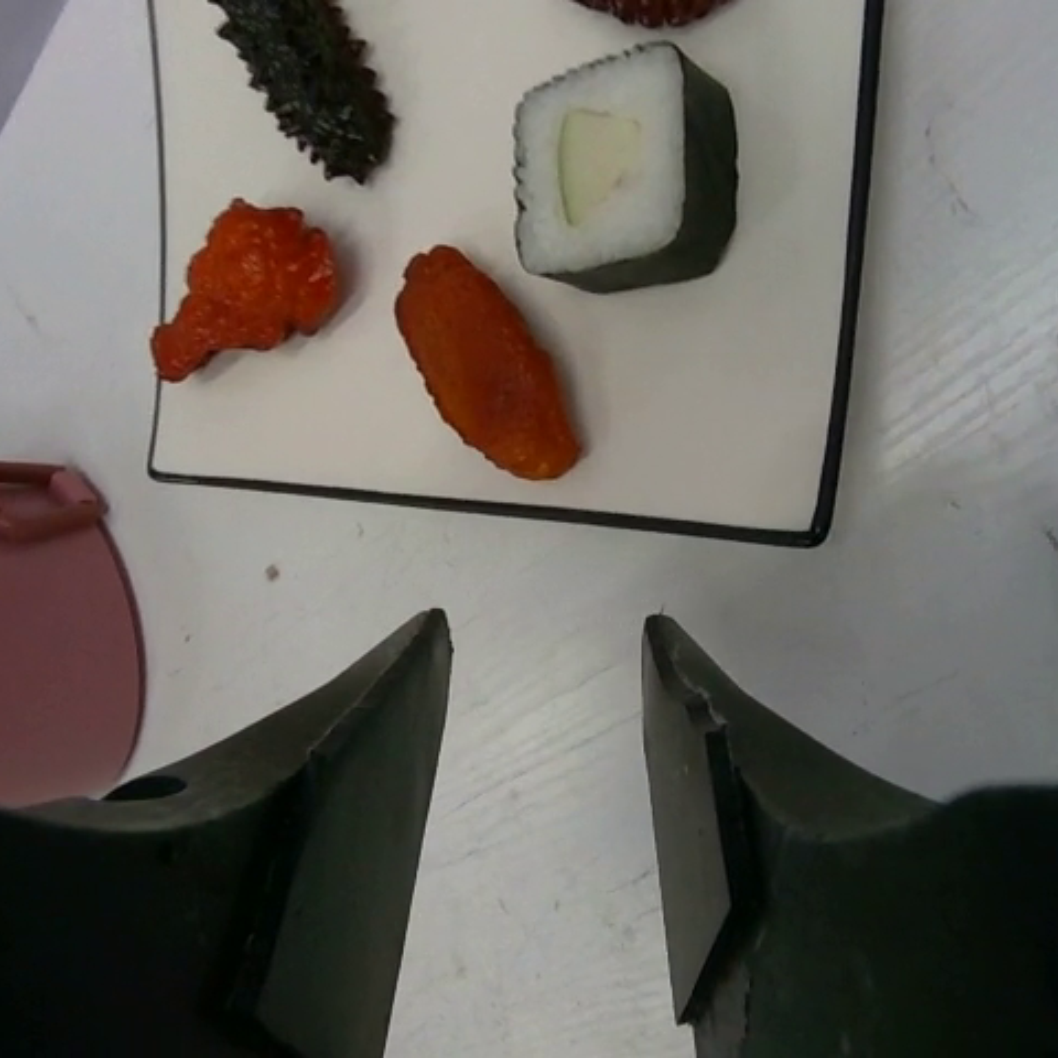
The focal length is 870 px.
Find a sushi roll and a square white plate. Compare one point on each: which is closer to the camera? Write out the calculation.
Sushi roll: at (627, 142), depth: about 16.7 cm
Square white plate: at (708, 384), depth: about 18.8 cm
Comparison: 16.7 < 18.8
Closer: sushi roll
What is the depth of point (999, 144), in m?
0.164
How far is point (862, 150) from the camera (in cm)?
16.3
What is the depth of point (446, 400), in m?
0.210
